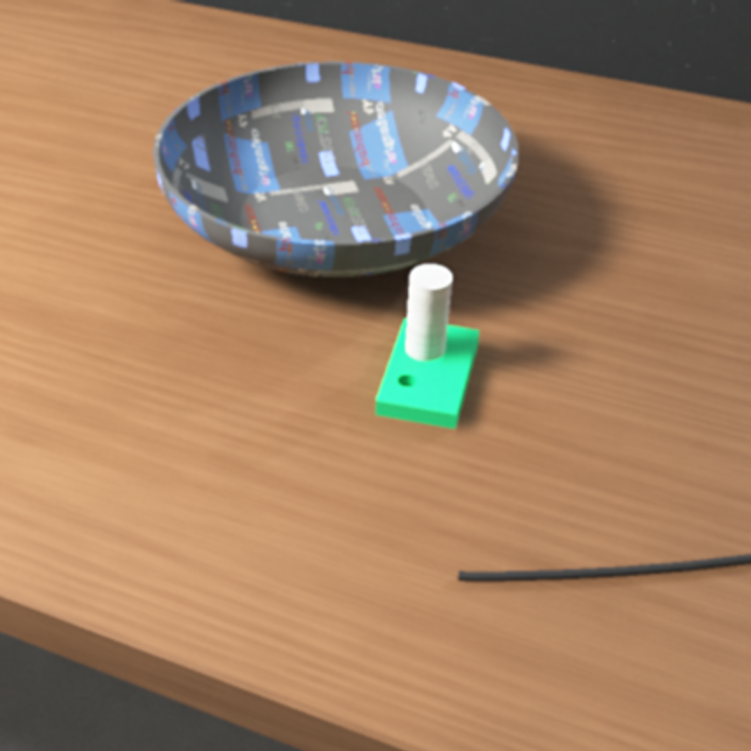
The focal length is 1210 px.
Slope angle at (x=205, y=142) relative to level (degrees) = 48
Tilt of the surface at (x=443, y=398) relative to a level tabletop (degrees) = 0
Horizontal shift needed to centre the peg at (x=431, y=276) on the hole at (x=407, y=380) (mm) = 26
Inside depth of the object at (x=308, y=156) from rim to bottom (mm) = 46
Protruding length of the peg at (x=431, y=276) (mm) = 43
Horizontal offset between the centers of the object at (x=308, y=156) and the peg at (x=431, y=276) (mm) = 133
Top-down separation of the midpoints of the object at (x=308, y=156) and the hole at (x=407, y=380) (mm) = 154
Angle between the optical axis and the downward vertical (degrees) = 50
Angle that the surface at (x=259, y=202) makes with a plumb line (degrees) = 90
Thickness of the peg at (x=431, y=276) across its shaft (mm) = 19
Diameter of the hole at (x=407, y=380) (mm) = 10
